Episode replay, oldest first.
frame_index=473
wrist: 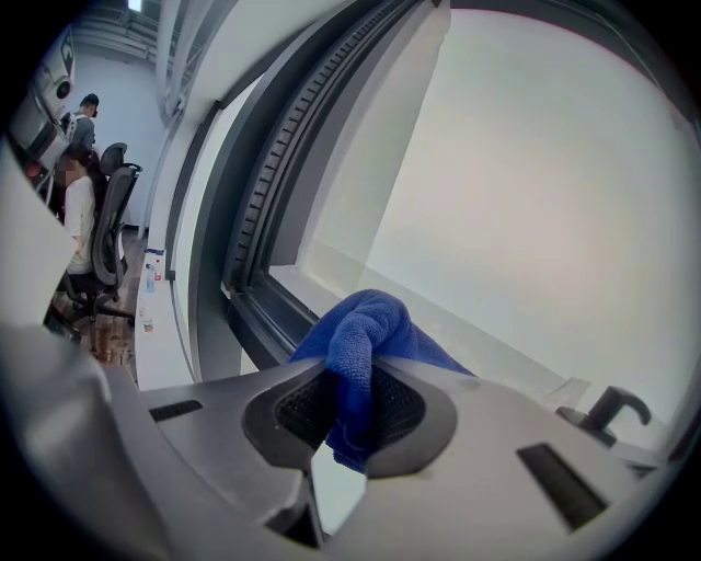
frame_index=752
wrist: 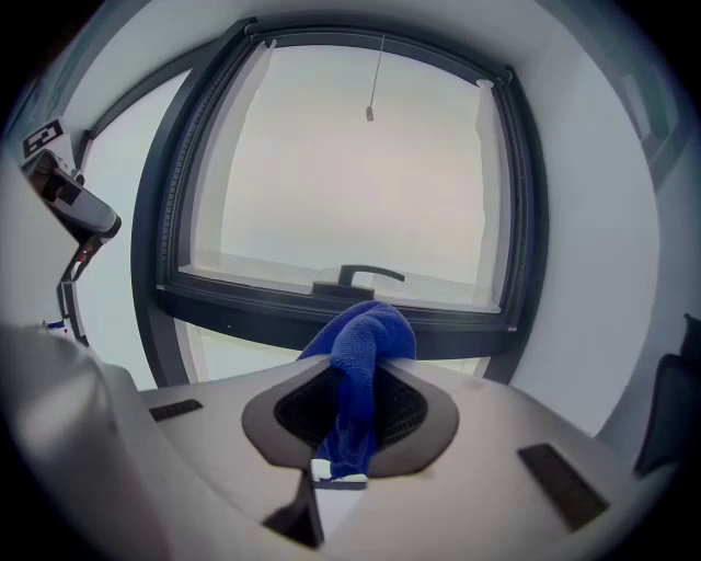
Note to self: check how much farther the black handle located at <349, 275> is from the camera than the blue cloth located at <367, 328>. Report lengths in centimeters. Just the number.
21.2
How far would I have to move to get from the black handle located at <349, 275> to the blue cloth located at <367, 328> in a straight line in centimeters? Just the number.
21.5
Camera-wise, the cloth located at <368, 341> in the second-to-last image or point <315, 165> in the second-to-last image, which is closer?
cloth located at <368, 341> in the second-to-last image
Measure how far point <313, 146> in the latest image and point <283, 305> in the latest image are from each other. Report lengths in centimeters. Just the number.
33.2
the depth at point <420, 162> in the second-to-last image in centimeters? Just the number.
14.3
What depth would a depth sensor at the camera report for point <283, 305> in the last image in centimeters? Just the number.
27.0
